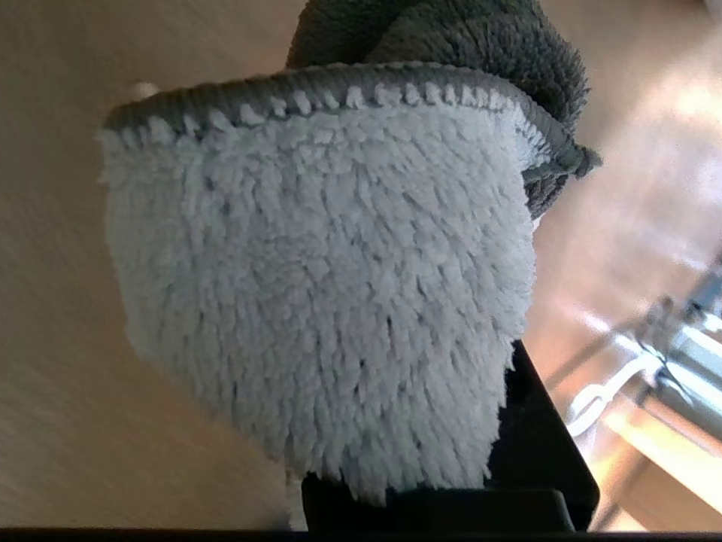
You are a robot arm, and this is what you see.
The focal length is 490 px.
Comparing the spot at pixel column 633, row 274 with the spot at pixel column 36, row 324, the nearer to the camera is the spot at pixel column 36, row 324.
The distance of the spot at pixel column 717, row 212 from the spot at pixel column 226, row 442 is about 92.6 centimeters.
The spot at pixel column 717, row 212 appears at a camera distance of 85.5 centimeters.
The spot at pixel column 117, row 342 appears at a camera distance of 26.1 centimeters.
